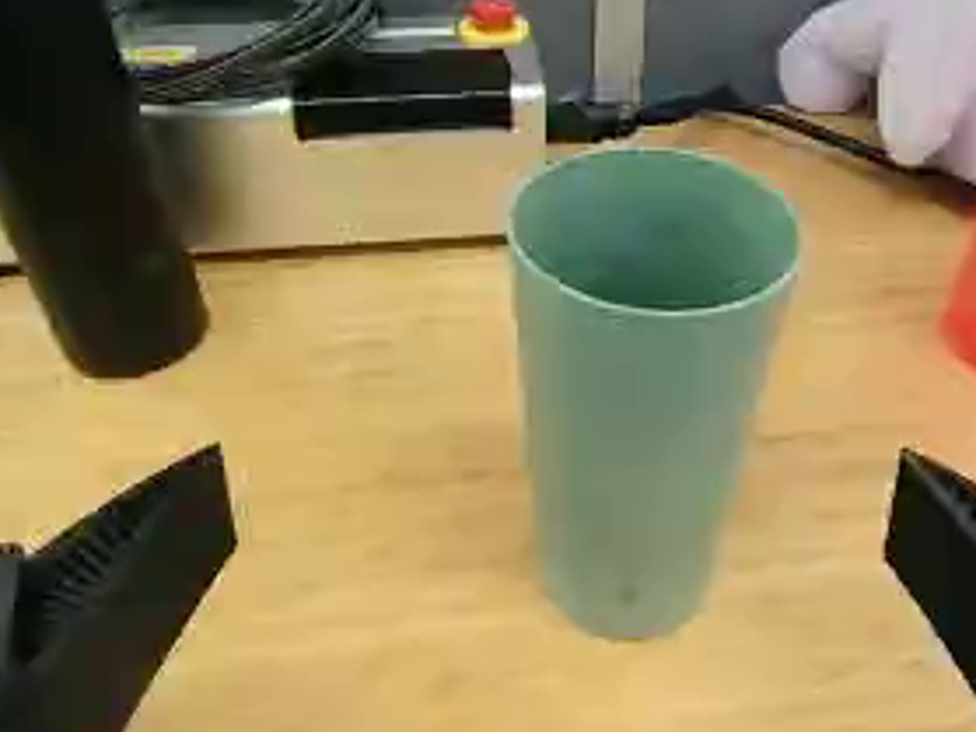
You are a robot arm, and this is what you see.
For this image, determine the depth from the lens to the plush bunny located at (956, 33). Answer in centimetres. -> around 49.9 centimetres
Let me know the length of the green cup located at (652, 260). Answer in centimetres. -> around 17.8 centimetres
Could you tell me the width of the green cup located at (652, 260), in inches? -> around 2.9 inches
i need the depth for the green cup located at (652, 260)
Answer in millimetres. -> around 304 millimetres
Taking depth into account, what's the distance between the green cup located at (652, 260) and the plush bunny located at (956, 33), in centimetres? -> around 31.6 centimetres
